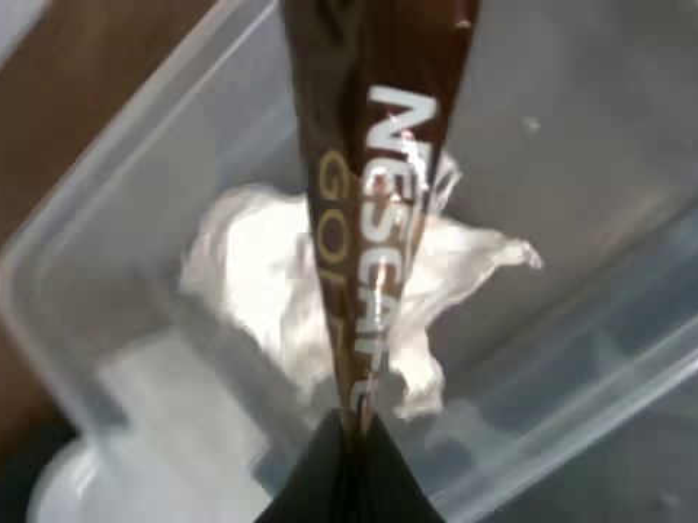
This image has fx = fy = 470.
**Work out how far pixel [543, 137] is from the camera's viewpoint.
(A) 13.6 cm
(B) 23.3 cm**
B

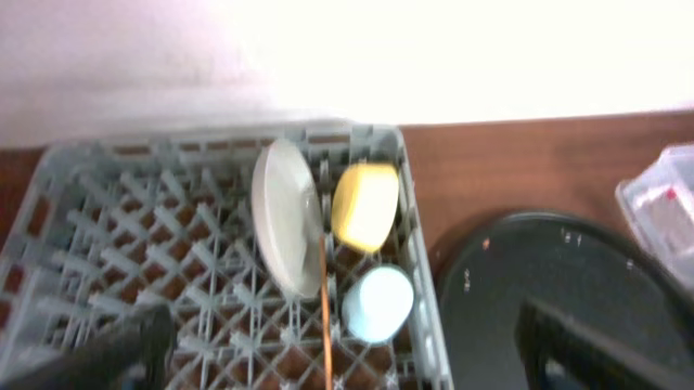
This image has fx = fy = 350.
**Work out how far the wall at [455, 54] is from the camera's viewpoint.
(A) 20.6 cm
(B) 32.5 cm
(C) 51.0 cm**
C

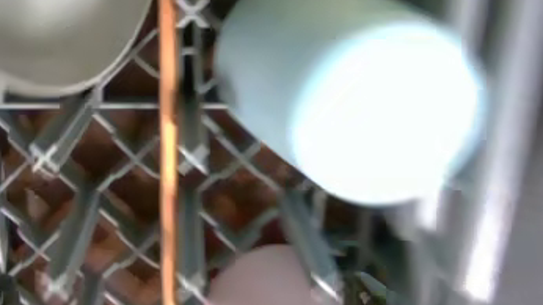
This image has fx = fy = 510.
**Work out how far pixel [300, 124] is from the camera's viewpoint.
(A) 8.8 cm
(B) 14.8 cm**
B

